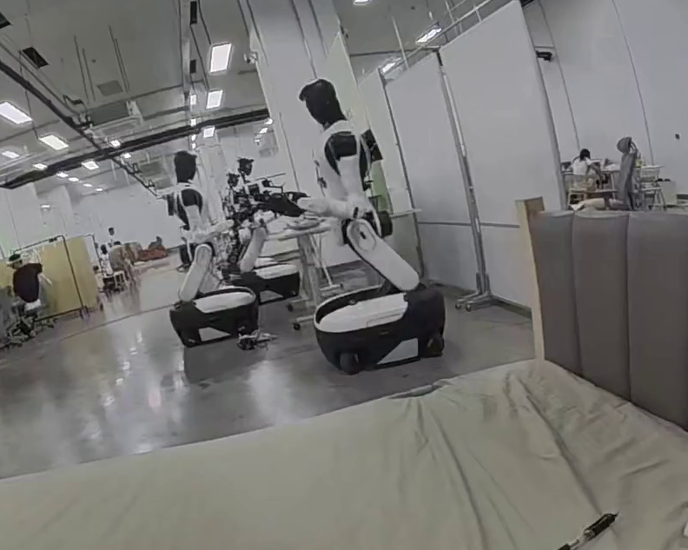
the surface at <149, 45> vs the surface at <267, 385> nearer ... surface at <267, 385>
nearer the camera, the surface at <61, 188> or the surface at <492, 272> ... surface at <492, 272>
depth order the surface at <575, 335> vs the surface at <255, 411> - farther ... surface at <255, 411>
depth reading for the surface at <431, 196> (m) ... 4.08
